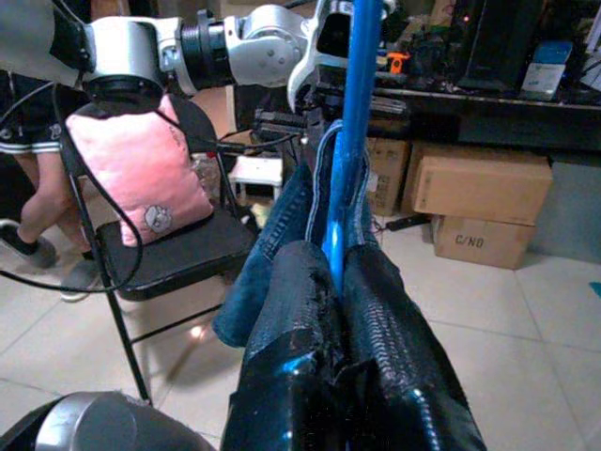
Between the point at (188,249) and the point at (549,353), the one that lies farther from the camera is the point at (549,353).
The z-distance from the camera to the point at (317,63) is 274 mm.
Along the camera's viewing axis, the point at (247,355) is 65 mm out.
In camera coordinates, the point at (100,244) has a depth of 1031 mm.
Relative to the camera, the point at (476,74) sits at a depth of 1164 mm.
